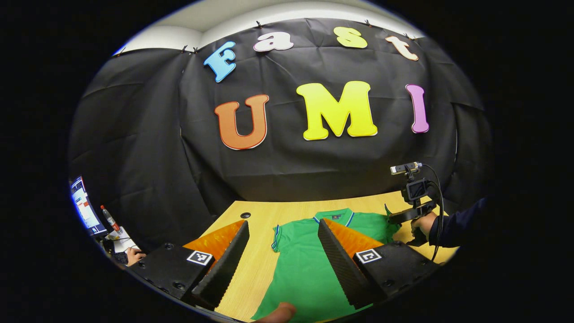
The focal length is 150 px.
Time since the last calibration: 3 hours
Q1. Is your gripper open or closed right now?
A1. It is open

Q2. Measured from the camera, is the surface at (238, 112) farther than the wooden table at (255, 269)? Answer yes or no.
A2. Yes

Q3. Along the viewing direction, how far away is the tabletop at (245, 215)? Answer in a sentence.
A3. Relative to the camera, the tabletop at (245, 215) sits at a depth of 630 millimeters.

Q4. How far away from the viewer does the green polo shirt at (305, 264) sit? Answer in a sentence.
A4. From the lens, the green polo shirt at (305, 264) is about 324 millimeters away.

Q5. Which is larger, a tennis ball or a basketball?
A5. A basketball is larger than a tennis ball.

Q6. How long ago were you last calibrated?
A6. 3 hours ago

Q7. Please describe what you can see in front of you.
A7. A green garment lies on a pale wooden table in front of a black curtain decorated with colorful letters, with a gripper's two jaws in the foreground and another hand-held device on the right.

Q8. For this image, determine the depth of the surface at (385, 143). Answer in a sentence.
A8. The surface at (385, 143) sits 542 millimeters from the camera.

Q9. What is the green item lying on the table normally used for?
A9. Wearing on the upper body

